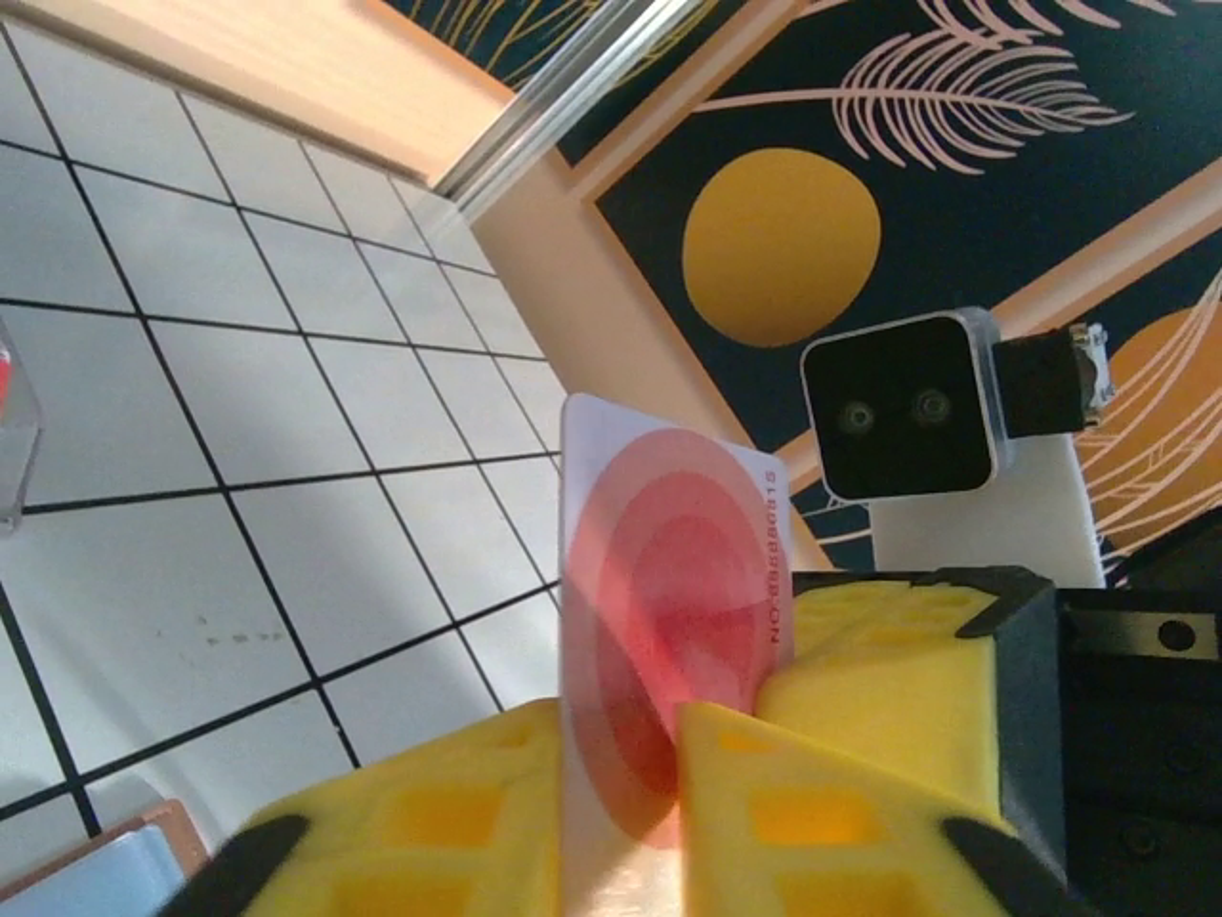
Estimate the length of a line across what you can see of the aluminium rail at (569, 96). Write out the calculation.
Actual size: about 5.8 cm
Edge pixels: (542, 67), (585, 113)
Size in pixels = sqrt((585 - 542)^2 + (113 - 67)^2) = 63 px
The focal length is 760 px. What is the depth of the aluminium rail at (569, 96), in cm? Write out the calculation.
Depth = focal length * actual size / size in pixels = 760 * 5.8 / 63 = 70.0 cm
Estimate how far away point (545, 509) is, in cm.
56.4
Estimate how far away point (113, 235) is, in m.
0.382
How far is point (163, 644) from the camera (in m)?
0.287
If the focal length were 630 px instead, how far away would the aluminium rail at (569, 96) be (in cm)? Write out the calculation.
Depth = focal length * actual size / size in pixels = 630 * 5.8 / 63 = 58.0 cm
